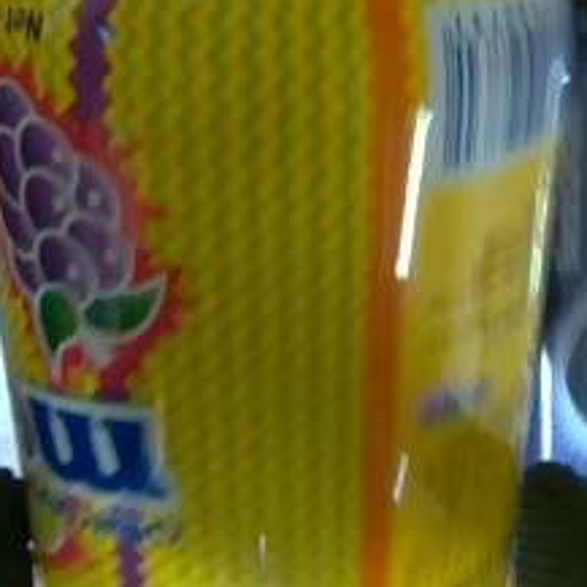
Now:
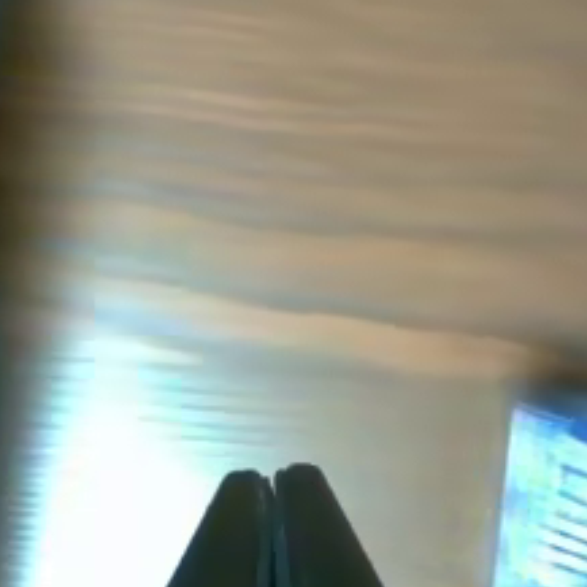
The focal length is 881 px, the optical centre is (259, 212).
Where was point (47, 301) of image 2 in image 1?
out of view
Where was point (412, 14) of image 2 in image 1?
out of view
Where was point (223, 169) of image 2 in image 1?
out of view
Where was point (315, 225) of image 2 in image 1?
out of view
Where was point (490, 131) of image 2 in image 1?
out of view
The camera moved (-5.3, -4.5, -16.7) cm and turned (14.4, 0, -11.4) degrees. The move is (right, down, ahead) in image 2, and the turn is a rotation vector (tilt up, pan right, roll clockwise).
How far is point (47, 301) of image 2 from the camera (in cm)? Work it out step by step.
In image 1: out of view, so can't triangulate
Depth by eye ≈ 28.9 cm
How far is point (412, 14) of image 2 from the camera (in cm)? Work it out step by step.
In image 1: out of view, so can't triangulate
Depth by eye ≈ 27.0 cm
